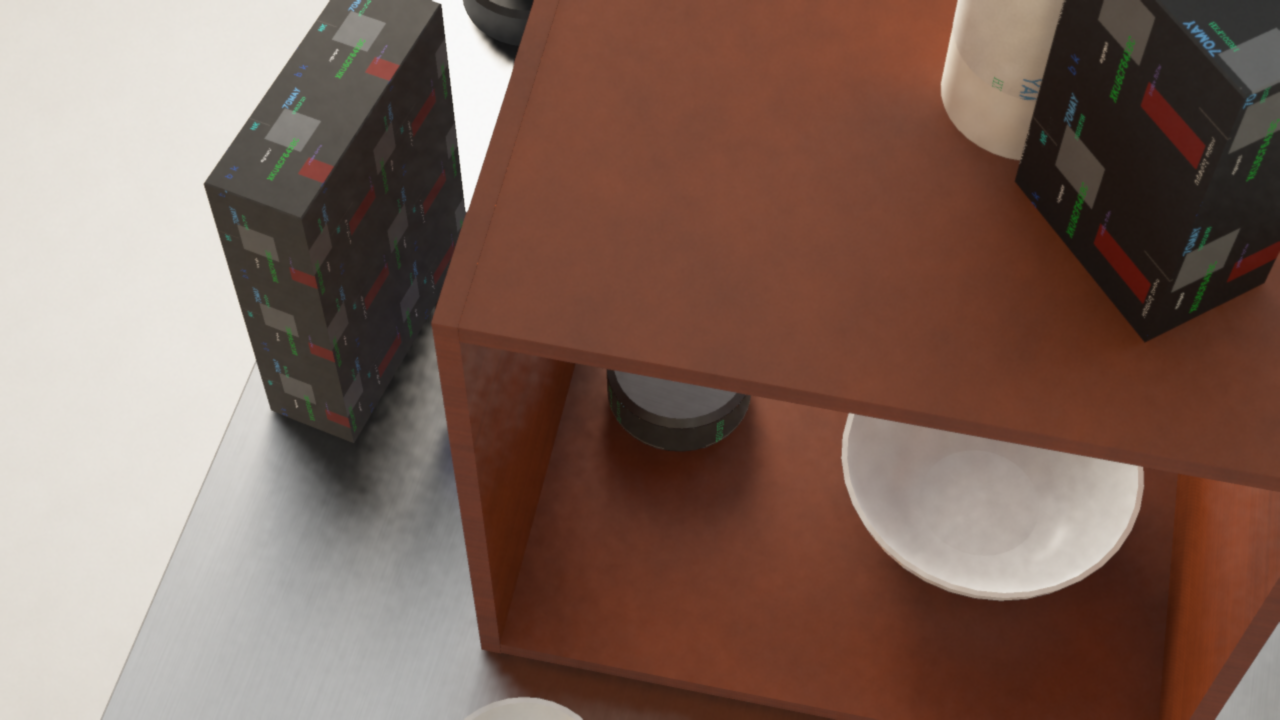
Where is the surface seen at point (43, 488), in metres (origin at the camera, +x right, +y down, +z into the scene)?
(-0.549, 0.118, 1.839)

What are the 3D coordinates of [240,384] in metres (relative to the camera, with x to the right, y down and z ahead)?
(-0.380, 0.023, 1.900)

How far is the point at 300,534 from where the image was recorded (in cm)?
114.4

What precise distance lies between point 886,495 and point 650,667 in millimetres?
168

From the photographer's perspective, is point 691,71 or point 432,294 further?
point 432,294

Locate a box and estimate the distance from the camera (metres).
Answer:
(344, 208), 1.034 metres

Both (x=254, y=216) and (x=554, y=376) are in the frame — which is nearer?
(x=254, y=216)

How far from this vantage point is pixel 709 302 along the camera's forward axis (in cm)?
83.2

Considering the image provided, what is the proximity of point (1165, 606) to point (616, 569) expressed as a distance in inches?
12.05

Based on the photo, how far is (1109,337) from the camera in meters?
0.824

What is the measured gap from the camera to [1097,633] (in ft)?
3.614

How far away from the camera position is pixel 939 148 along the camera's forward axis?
876 millimetres

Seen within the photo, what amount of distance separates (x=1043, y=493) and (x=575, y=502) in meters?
0.268

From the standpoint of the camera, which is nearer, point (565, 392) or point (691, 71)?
point (691, 71)

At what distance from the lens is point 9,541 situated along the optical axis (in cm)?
181.0

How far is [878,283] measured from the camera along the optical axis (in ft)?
2.749

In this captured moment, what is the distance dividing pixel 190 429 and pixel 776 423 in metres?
0.863

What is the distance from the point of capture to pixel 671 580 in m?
1.117
